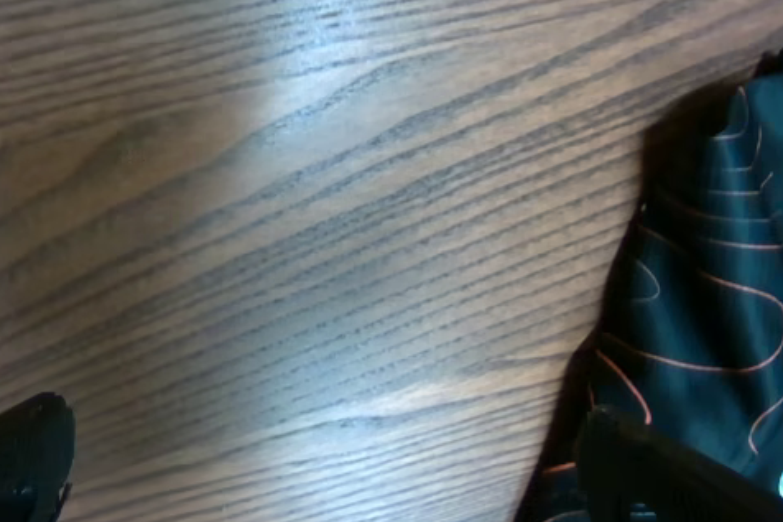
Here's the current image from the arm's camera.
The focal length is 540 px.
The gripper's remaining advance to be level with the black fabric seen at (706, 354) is 3.7 inches.
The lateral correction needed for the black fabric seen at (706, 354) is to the right.
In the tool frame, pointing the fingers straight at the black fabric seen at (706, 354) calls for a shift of 5.8 inches right and 2.4 inches down.
